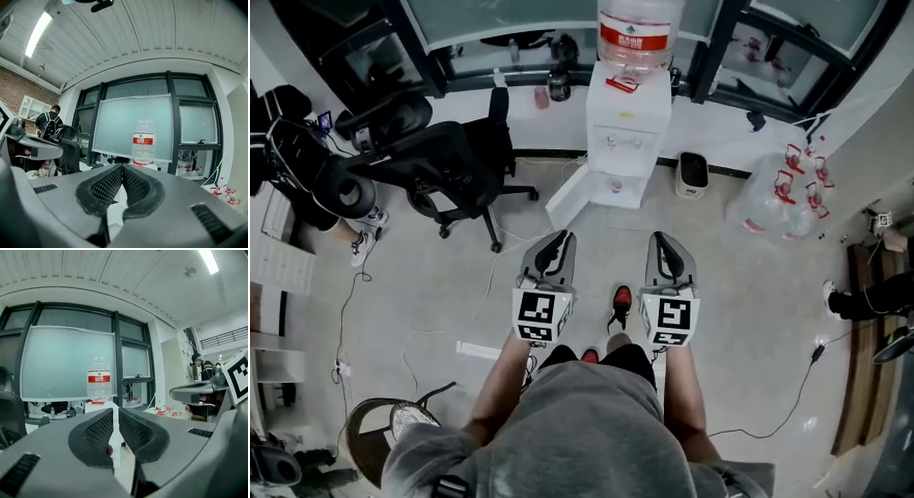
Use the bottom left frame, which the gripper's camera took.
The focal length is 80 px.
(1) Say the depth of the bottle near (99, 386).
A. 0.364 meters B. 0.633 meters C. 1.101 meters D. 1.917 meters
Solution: B.
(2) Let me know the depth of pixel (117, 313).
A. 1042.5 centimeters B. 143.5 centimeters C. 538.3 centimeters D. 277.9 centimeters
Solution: B.
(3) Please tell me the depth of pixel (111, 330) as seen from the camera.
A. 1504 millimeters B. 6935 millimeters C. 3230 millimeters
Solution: A.
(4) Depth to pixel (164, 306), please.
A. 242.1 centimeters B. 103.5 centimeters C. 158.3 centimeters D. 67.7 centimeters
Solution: C.
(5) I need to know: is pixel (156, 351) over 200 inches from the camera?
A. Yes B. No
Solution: B.
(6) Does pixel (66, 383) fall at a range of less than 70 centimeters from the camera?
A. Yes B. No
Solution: B.
